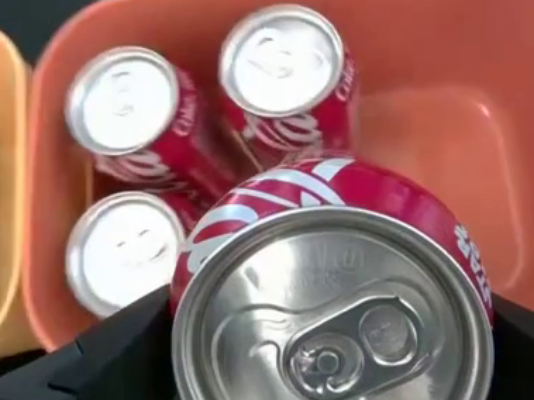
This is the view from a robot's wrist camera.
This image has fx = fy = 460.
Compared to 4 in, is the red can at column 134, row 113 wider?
nope
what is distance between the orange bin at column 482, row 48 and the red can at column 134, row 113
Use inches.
7.8 in
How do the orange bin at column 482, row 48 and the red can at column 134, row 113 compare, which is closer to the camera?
the red can
